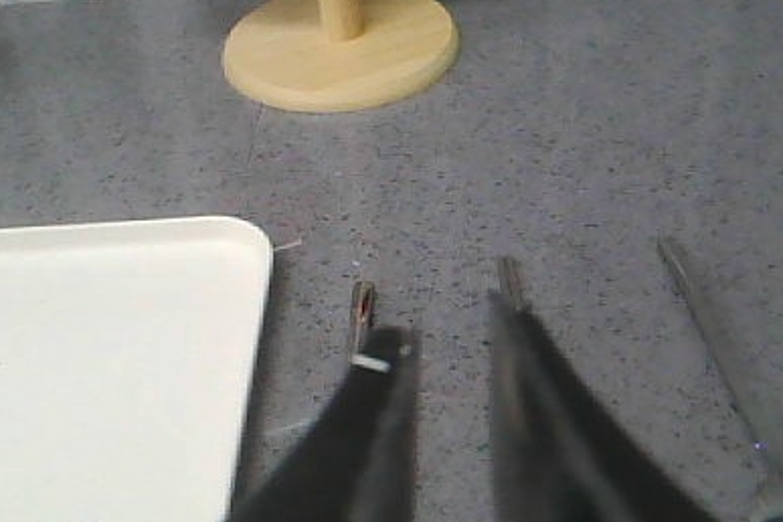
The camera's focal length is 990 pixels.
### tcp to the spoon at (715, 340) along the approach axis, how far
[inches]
10.1 inches more.

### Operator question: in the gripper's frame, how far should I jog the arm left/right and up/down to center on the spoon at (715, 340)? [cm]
Go 10.9 centimeters right and 15.7 centimeters down.

